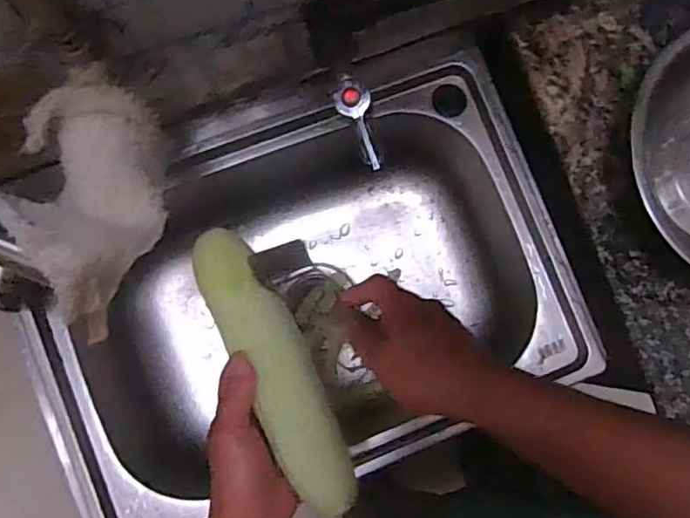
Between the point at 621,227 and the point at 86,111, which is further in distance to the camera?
the point at 621,227

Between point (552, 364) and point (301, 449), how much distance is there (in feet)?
0.96

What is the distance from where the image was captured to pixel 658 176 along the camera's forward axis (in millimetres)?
610

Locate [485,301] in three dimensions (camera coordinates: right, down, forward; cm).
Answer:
(18.3, 5.5, 75.6)

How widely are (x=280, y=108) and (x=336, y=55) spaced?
0.15 metres

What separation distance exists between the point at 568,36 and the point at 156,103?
427mm

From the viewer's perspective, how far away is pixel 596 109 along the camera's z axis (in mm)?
620

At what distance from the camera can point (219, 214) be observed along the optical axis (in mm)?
803

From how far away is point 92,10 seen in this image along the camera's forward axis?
417 mm

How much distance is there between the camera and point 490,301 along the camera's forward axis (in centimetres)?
75.2

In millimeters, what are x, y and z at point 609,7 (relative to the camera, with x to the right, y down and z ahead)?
(291, -275, 637)

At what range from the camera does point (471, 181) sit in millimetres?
745

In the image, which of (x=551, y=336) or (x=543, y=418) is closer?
(x=543, y=418)

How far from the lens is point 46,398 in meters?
0.59

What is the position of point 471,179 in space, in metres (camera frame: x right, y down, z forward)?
(0.162, -0.100, 0.745)

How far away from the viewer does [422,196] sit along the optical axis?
78.2 cm

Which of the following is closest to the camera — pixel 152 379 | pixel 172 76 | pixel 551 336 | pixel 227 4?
pixel 227 4

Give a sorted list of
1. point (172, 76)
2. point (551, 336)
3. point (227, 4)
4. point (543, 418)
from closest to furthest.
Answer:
point (543, 418) → point (227, 4) → point (172, 76) → point (551, 336)

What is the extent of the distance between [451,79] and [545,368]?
0.32 metres

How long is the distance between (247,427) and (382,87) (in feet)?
1.28

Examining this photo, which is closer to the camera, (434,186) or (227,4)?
(227,4)

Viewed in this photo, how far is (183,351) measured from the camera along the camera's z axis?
2.487ft

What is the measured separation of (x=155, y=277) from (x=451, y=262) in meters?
0.38
